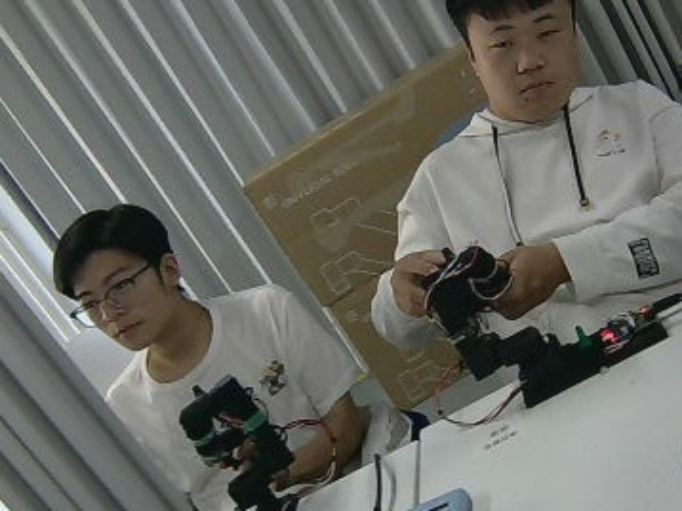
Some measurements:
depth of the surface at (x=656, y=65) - 313 cm
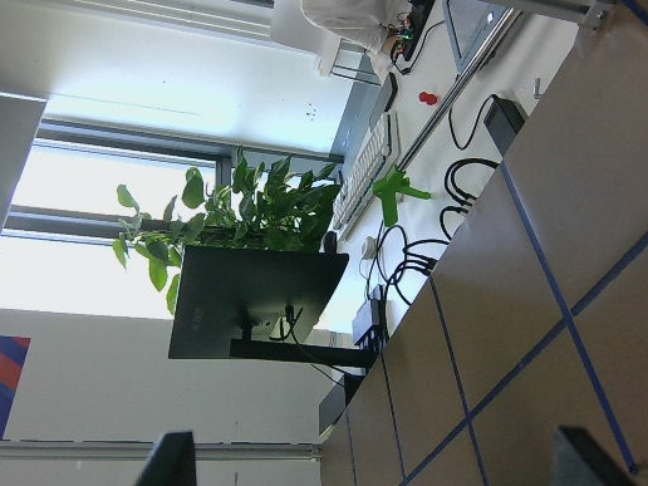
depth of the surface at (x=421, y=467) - 90 cm
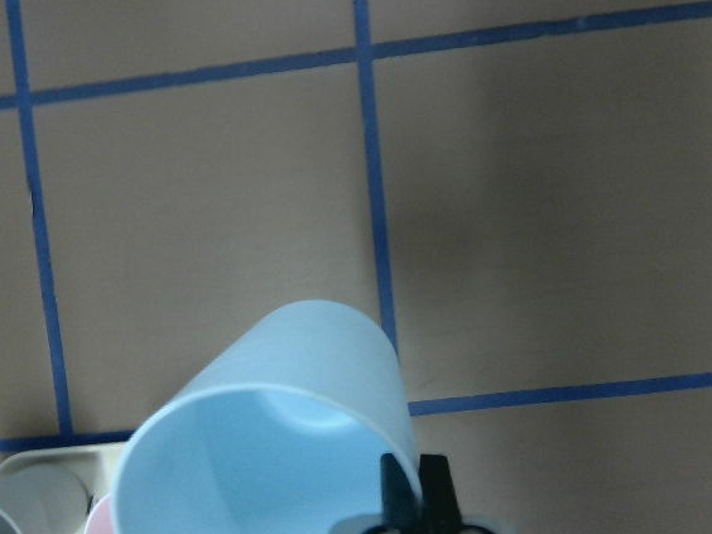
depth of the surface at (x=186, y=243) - 41 cm
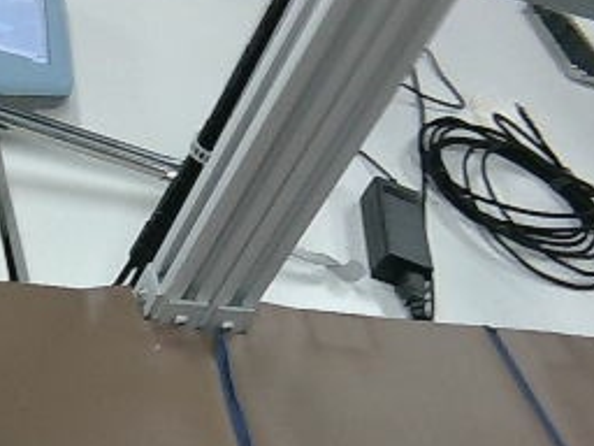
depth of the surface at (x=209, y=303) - 63 cm
